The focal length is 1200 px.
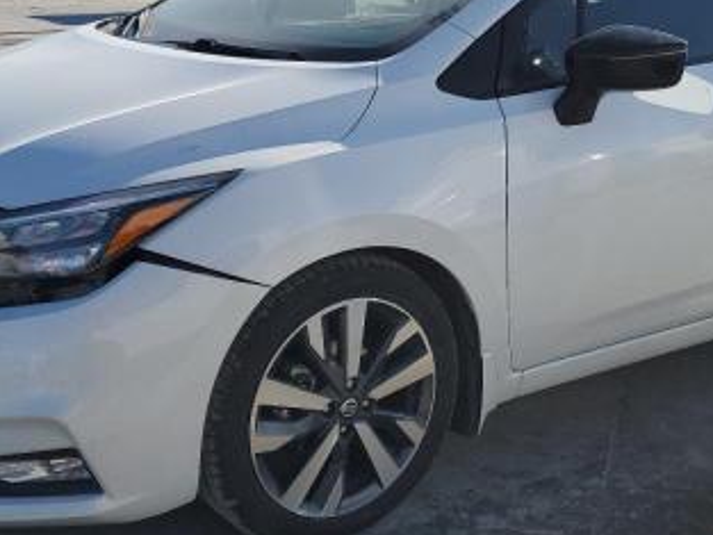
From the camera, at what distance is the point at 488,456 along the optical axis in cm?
356

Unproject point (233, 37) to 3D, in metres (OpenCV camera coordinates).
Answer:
(-0.36, -0.67, 3.49)

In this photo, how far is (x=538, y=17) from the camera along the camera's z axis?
3189mm

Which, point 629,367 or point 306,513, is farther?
point 629,367

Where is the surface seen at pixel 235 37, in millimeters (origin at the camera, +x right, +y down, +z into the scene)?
(-349, -667, 3485)

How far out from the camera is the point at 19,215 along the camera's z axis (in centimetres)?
258

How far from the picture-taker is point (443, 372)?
3.09m

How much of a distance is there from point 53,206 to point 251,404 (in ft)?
2.07

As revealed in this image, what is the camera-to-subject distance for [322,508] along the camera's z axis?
2.99 meters

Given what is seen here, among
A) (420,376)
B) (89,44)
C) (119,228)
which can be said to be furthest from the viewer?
(89,44)

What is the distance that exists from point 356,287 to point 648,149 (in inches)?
38.8

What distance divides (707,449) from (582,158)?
1.06 meters

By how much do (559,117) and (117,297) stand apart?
1259 millimetres

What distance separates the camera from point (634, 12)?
3.42 meters

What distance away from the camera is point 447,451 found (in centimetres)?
357

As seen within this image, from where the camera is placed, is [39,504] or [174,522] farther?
[174,522]

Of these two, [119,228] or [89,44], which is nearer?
[119,228]

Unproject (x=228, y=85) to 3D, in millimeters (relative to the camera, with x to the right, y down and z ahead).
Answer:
(-316, -453, 2989)

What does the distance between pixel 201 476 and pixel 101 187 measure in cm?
71

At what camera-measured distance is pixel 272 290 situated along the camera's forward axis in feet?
8.86

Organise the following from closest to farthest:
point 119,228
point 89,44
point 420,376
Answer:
point 119,228
point 420,376
point 89,44

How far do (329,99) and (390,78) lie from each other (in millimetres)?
181

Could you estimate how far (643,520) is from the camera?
3186mm
